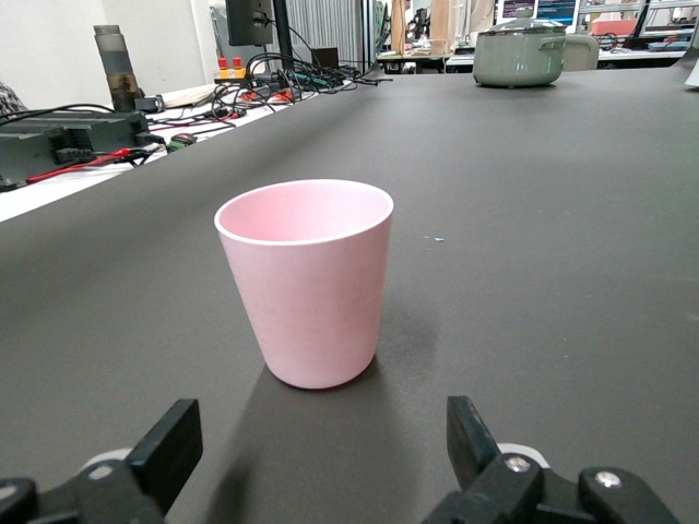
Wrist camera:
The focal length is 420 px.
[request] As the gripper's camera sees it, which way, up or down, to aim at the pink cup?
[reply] Up in the wrist-cam view.
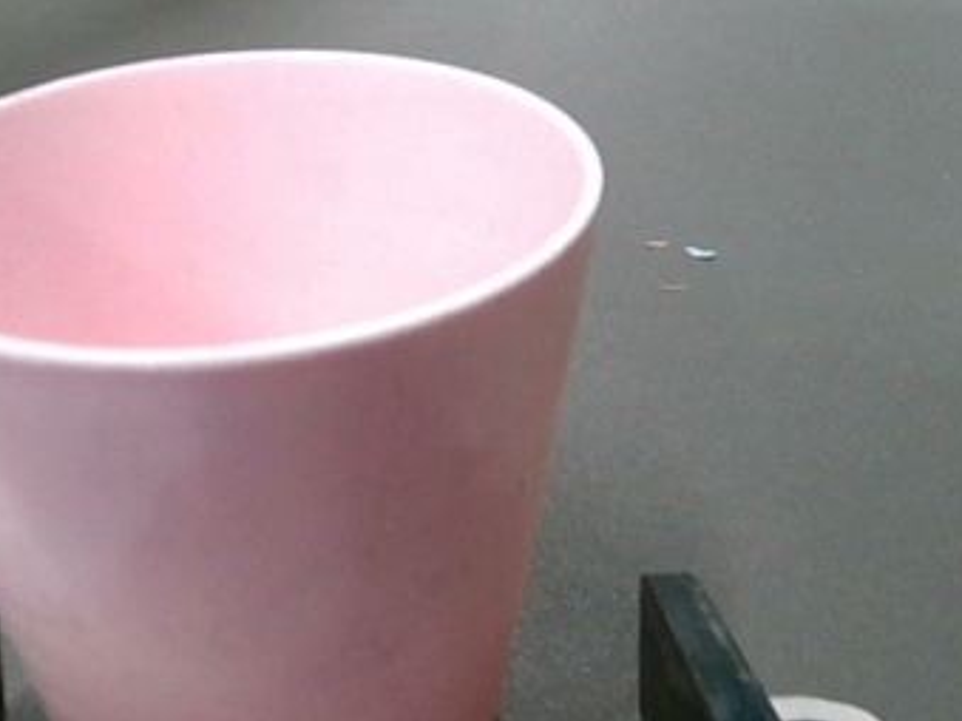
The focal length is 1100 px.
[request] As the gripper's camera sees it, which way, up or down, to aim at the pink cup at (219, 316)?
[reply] Up in the wrist-cam view.
